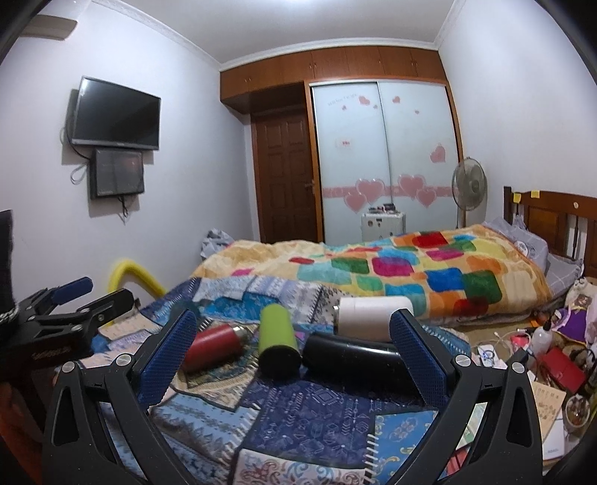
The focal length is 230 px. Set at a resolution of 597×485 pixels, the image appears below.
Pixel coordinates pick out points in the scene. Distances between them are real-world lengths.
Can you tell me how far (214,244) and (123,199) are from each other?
3.030 ft

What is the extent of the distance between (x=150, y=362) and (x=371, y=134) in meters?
2.342

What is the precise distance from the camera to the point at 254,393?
0.909ft

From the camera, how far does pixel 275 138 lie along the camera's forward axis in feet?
9.120

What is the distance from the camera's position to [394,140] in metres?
1.892

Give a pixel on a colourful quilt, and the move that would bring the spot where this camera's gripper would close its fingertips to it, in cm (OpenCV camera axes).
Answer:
(392, 272), offset (36.5, 5.3, 65.6)

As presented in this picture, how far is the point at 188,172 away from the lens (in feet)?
5.914

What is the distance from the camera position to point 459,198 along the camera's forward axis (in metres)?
1.401

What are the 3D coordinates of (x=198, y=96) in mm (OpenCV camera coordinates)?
(-929, -1504, 1800)

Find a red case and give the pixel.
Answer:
[560, 367]

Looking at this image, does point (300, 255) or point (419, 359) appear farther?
point (300, 255)

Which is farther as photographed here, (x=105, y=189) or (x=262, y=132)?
(x=262, y=132)

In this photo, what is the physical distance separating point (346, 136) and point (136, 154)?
5.996 feet

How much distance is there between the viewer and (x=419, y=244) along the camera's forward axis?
1008 millimetres

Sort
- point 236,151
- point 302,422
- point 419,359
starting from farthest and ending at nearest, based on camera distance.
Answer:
point 236,151 → point 302,422 → point 419,359

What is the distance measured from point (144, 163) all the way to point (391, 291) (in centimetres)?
165.5

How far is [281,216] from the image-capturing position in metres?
2.994

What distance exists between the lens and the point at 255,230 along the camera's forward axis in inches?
122.58

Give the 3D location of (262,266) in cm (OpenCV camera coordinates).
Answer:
(-10.7, 7.1, 84.7)
